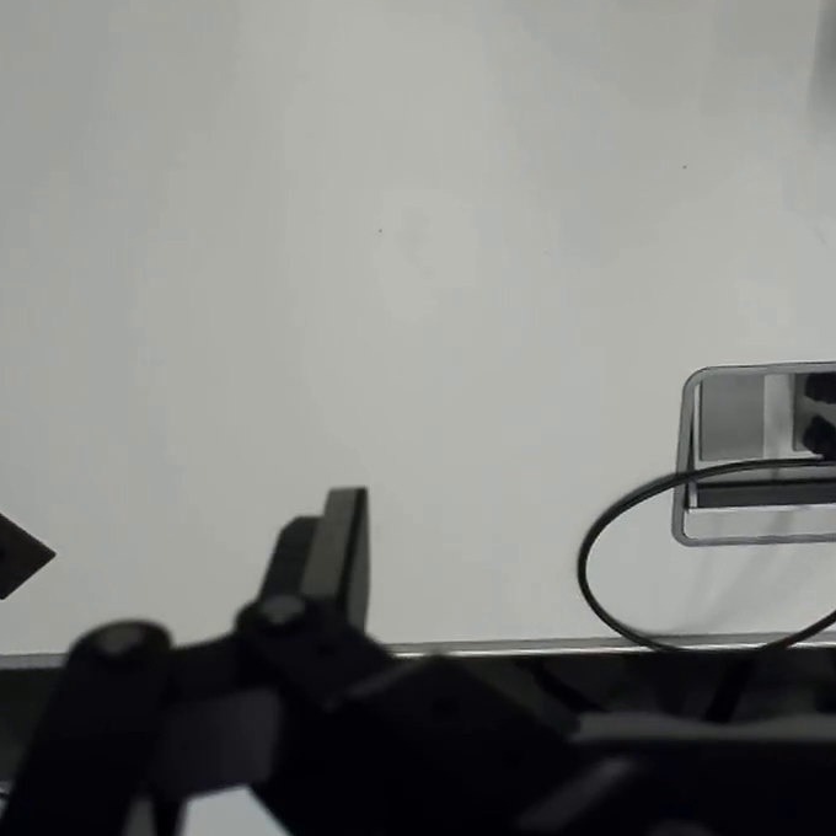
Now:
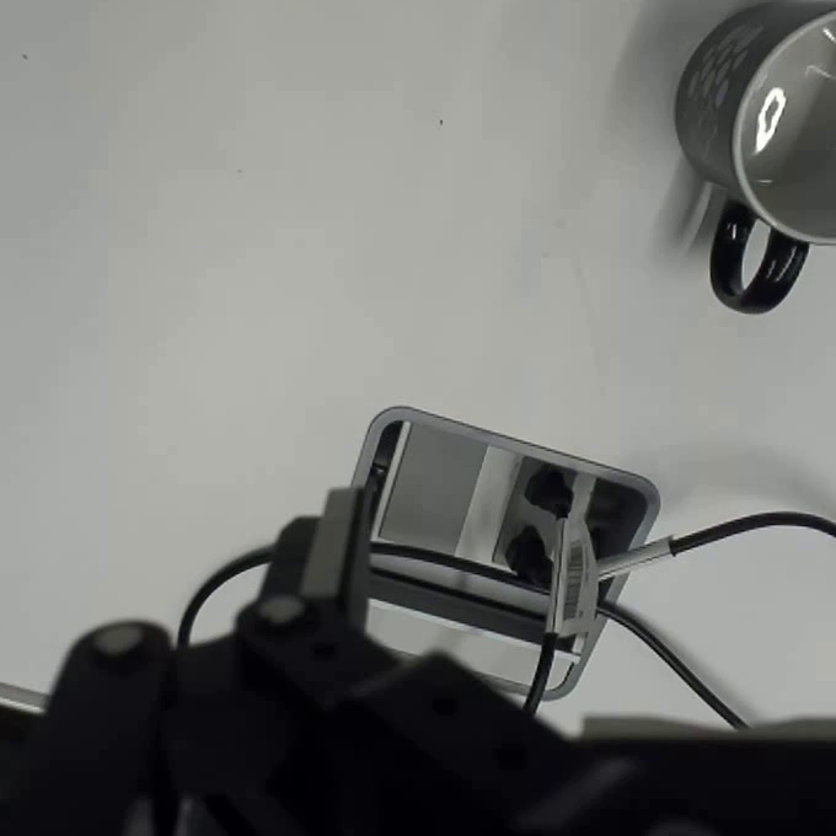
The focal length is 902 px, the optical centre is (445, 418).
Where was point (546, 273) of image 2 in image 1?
[791, 241]
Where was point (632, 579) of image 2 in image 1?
out of view
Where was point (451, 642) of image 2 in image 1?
[785, 520]
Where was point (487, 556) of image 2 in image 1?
[789, 448]
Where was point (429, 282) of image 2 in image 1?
[703, 276]
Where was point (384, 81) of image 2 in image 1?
[638, 153]
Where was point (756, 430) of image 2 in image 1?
out of view
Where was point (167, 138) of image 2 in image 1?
[493, 245]
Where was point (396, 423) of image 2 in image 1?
[700, 381]
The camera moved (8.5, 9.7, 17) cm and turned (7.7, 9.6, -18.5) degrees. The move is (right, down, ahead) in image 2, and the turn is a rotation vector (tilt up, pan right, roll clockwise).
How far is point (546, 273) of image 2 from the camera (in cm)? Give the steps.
In image 1: (791, 241)
Lens distortion: small
With the camera's turn undone = (791, 241) rotated by (-7.7, -9.6, 18.5) degrees = (643, 456)
Disparity in y = 456 - 273 = 183 px
Pixels from centre = 456 - 418 = 38 px
Depth = (focal length * move down - pixels from centre * move ahead) / disparity = (902 * 9.7 - 38 * 17) / 183 = (8749.4 - 646) / 183 = 8103.4 / 183 = 44.3 cm
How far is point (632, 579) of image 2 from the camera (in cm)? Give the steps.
In image 1: out of view, so can't triangulate
Estimated depth: about 51.2 cm
